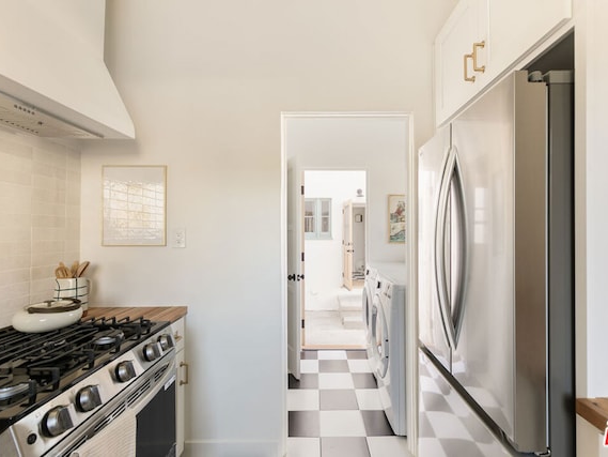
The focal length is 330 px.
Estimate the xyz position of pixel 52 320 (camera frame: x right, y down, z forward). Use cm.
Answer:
(-109, 40, 146)

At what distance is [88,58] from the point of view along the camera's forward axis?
1565mm

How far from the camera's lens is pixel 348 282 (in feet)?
20.3

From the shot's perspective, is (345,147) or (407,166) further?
(345,147)

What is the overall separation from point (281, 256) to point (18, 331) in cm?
129

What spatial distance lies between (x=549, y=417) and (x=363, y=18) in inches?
79.7

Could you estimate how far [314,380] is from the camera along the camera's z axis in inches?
118

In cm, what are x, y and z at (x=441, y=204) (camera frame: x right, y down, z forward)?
(53, -9, 125)

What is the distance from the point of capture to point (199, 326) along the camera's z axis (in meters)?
2.07

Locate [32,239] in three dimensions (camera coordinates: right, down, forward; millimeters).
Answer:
(-1421, 56, 1766)

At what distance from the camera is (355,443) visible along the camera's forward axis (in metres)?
2.13

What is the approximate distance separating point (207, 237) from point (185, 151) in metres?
0.56

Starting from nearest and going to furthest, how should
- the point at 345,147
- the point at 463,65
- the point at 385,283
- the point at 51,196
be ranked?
the point at 463,65 < the point at 51,196 < the point at 385,283 < the point at 345,147

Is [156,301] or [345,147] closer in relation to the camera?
[156,301]

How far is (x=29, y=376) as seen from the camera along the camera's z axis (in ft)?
3.44

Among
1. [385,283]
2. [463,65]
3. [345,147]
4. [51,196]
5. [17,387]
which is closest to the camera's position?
[17,387]

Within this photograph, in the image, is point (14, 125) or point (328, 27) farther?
point (328, 27)

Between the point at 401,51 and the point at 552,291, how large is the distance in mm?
1682

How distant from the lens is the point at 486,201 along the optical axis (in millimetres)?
970

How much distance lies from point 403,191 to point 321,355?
2060 mm

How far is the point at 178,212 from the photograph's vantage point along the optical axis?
6.86 feet

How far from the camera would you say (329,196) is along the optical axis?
660 cm

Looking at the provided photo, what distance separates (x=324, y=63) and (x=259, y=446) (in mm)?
2379
